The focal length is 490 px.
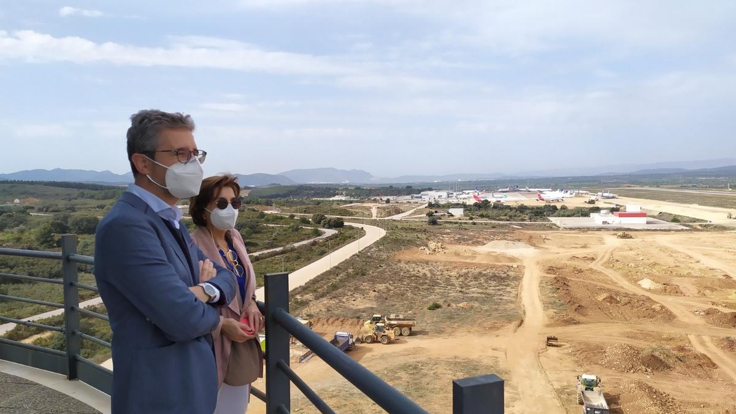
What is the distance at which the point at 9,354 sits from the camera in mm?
4672

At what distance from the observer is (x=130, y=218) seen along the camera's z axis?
64.4 inches

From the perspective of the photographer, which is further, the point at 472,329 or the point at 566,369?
the point at 472,329

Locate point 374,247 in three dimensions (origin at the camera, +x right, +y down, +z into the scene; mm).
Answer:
(617, 3881, 46625)

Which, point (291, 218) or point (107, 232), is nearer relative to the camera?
point (107, 232)

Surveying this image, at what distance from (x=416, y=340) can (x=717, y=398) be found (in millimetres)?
10152

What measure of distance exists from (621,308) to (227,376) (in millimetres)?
26623

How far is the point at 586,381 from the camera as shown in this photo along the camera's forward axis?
14.3 meters

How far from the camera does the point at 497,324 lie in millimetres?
22344

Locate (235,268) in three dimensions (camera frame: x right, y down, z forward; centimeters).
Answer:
(-66, 30, 242)

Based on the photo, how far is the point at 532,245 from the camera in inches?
1841

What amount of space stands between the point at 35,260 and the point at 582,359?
19369 mm

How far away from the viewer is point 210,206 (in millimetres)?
2504

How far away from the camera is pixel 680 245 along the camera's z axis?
44.3 m

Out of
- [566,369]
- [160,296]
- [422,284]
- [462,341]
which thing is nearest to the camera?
[160,296]

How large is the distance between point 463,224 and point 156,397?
68802mm

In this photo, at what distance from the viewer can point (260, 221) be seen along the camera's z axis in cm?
7000

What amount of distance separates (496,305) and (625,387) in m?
10.7

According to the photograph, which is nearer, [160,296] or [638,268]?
[160,296]

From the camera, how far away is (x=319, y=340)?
180 centimetres

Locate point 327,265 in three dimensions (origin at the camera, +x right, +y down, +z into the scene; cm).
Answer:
(-324, 463, 3862)

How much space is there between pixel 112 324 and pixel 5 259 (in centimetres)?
1425

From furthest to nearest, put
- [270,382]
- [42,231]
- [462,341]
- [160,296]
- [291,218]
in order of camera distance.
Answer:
[291,218]
[42,231]
[462,341]
[270,382]
[160,296]
